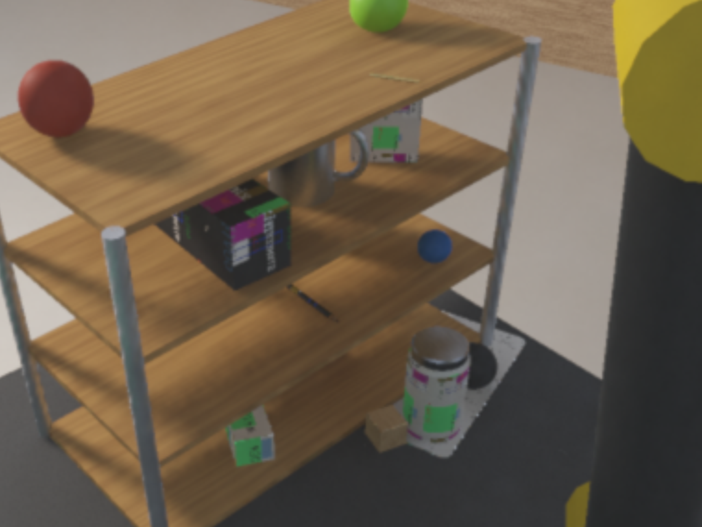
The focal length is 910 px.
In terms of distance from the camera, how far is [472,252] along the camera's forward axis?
1120 mm

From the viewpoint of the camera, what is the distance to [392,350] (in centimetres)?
116.8

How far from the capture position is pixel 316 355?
95.7 cm

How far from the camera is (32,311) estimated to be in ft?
7.541

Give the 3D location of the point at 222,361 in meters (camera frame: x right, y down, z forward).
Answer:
(-0.135, 0.103, 0.944)

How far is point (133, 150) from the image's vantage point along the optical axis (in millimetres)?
775

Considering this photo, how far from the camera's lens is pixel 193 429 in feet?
2.825

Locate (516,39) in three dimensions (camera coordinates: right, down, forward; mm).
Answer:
(163, -225, 972)

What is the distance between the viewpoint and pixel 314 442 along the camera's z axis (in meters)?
1.031

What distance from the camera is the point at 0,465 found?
0.994 m
